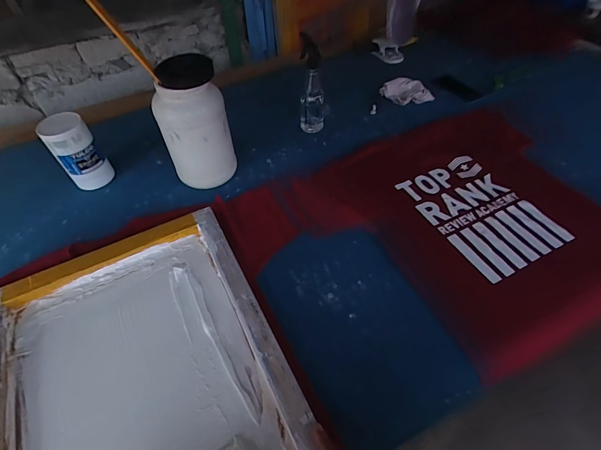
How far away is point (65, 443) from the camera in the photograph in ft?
1.654

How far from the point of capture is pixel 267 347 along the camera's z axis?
555 millimetres

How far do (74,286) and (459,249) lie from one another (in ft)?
2.619

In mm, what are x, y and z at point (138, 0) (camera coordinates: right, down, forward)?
(-549, -763, 1126)

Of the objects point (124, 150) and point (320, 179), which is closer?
point (320, 179)

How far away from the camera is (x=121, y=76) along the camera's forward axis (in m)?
1.228

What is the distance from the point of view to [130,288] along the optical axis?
669 mm

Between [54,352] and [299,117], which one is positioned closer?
[54,352]

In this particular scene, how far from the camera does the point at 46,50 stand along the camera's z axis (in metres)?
1.118

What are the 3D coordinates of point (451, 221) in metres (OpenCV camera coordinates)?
(0.345, -0.007, 0.758)

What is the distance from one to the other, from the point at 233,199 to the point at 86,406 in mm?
472

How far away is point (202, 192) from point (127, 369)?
1.394 ft

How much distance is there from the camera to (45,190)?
86.3cm

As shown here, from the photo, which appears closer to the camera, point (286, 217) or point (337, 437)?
point (337, 437)

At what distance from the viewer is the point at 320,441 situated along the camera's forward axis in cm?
45.6

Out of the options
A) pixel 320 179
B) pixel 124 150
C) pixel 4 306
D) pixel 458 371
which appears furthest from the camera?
pixel 124 150

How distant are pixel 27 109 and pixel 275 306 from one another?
1.207 metres

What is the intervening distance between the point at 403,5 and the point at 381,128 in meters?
0.474

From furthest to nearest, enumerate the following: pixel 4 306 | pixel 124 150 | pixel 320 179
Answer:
pixel 124 150
pixel 320 179
pixel 4 306

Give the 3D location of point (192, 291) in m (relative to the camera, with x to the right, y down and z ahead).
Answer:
(-0.211, 0.129, 0.649)

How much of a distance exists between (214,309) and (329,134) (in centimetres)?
60.4

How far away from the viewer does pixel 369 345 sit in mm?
594

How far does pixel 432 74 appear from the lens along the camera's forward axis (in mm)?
1283
